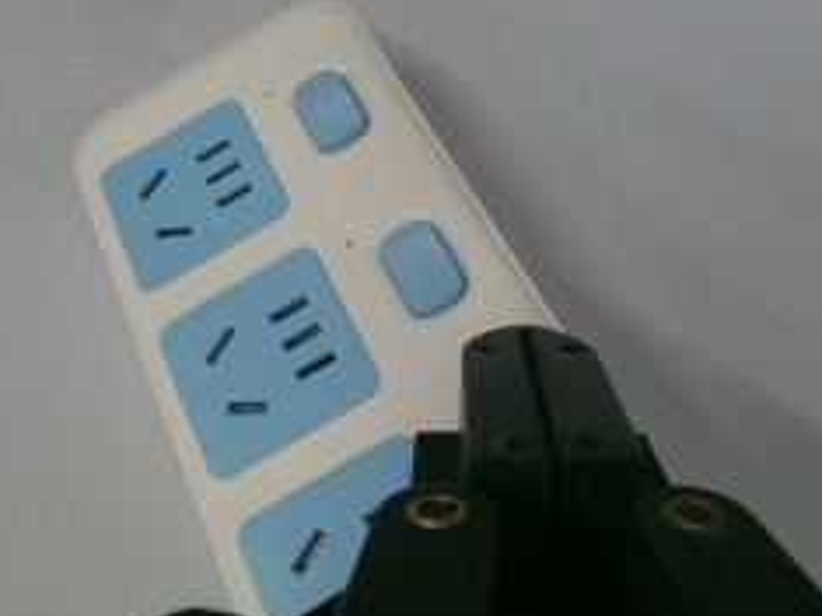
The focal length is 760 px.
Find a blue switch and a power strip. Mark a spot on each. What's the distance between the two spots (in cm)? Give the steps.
Blue switch: pixel (327, 106), depth ≈ 15.3 cm
Power strip: pixel (306, 253), depth ≈ 14.3 cm
Difference across the image ≈ 3.1 cm
Depth difference = 15.3 - 14.3 = 1.0 cm
Straight-line distance = sqrt(difference across the image^2 + depth difference^2) = sqrt(3.1^2 + 1.0^2) = 3.3 cm
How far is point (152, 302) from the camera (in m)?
0.147
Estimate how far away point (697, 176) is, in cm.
16.4
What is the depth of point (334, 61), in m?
0.158
